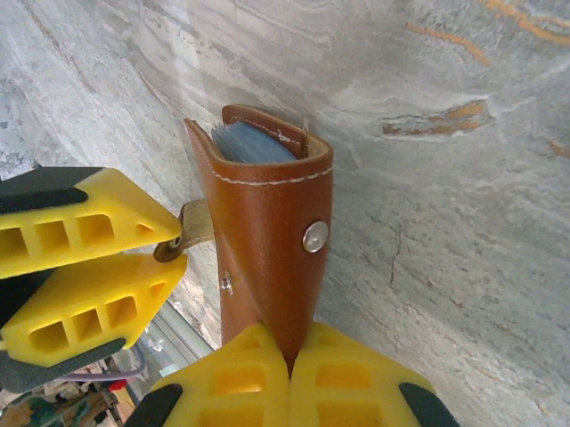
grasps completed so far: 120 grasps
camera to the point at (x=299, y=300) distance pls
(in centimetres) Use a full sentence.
The camera sees the point at (x=299, y=300) at a depth of 7.2 centimetres.
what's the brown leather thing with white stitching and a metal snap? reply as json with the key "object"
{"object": "leather card holder"}
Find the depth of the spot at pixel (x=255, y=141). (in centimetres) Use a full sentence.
The distance from the camera to the spot at pixel (x=255, y=141) is 9.8 centimetres.
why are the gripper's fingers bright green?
they aren't green, they're yellow with black parts.
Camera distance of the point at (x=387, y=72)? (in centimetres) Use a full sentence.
The estimated depth of the point at (x=387, y=72) from the camera is 7.8 centimetres.
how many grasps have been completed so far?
120 grasps
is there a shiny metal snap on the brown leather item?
yes, there's a round silver snap on it.
